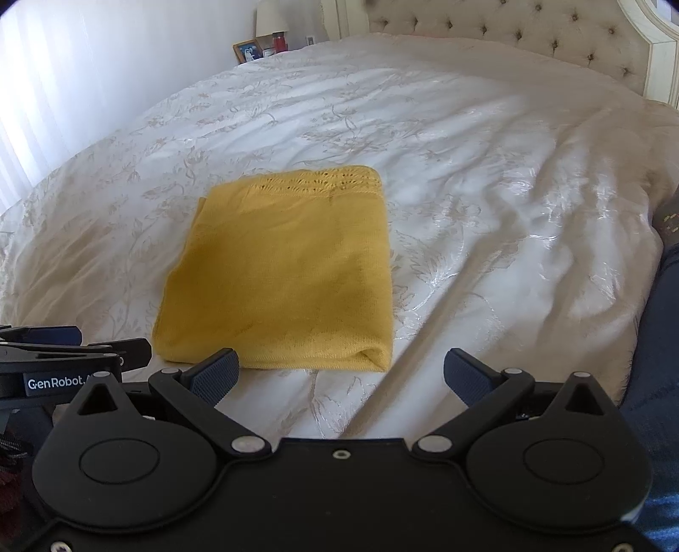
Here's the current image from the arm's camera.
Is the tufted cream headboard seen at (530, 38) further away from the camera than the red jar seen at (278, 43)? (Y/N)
N

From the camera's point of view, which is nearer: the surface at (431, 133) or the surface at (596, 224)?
The surface at (596, 224)

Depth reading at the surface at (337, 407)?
201 mm

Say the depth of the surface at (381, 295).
246 mm

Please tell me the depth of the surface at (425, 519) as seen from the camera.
38 mm

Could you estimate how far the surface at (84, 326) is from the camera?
261 mm

